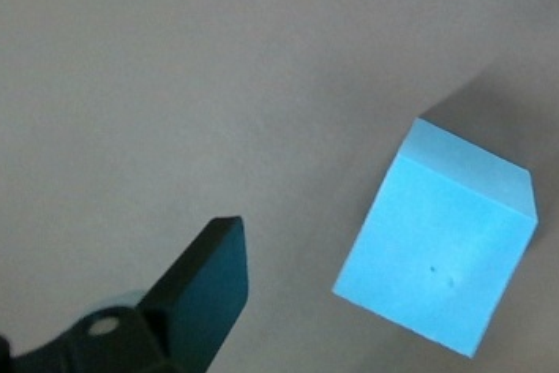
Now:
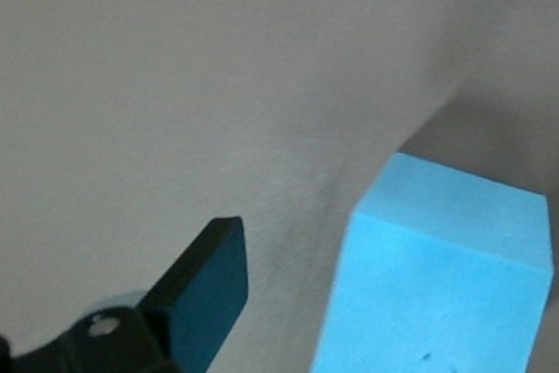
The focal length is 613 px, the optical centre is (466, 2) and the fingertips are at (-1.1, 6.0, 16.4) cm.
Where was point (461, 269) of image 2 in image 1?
[469, 208]
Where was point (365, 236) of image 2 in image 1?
[401, 172]
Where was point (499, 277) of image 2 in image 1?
[497, 217]
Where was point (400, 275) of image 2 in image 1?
[423, 206]
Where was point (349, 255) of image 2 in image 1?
[387, 184]
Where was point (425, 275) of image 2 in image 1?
[442, 209]
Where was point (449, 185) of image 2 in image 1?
[460, 149]
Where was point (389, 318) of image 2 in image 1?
[410, 237]
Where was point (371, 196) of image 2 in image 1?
[406, 144]
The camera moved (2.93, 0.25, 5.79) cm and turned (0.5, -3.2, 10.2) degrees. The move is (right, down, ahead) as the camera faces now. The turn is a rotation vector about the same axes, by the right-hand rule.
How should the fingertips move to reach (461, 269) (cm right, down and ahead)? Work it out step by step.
Same point in image 1: (469, 208)
Lens distortion: small
Corrected for the turn = (469, 208) rotated by (-0.5, 3.2, -10.2) degrees = (540, 208)
Shift in x = 540 - 461 = 79 px
Pixels from centre = 540 - 466 = 74 px
Depth = (focal length × move right - pixels from centre × move ahead) / shift = (613 × 2.93 - 74 × 5.79) / 79 = (1796.09 - 428.46) / 79 = 1367.63 / 79 = 17.3 cm
Right of the camera = (x - centre x) × depth / focal length = (461 - 466) × 17.3 / 613 = -0.1 cm
Down from the camera = (y - centre y) × depth / focal length = (269 - 2) × 17.3 / 613 = 7.5 cm
Offset = (right, down, depth) - fingertips = (-0.1, 7.5, 17.3) - (-1.1, 6.0, 16.4) = (1.0, 1.5, 0.9) cm
Would the fingertips close on that exact spot? maybe
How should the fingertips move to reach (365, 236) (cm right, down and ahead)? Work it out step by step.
Same point in image 1: (401, 172)
Lens distortion: small
Corrected for the turn = (401, 172) rotated by (-0.5, 3.2, -10.2) degrees = (467, 183)
Shift in x = 467 - 365 = 102 px
Pixels from centre = 467 - 466 = 1 px
Depth = (focal length × move right - pixels from centre × move ahead) / shift = (613 × 2.93 - 1 × 5.79) / 102 = (1796.09 - 5.79) / 102 = 1790.3 / 102 = 17.6 cm
Right of the camera = (x - centre x) × depth / focal length = (365 - 466) × 17.6 / 613 = -2.9 cm
Down from the camera = (y - centre y) × depth / focal length = (236 - 2) × 17.6 / 613 = 6.7 cm
Offset = (right, down, depth) - fingertips = (-2.9, 6.7, 17.6) - (-1.1, 6.0, 16.4) = (-1.8, 0.7, 1.2) cm
Would the fingertips close on that exact spot? maybe
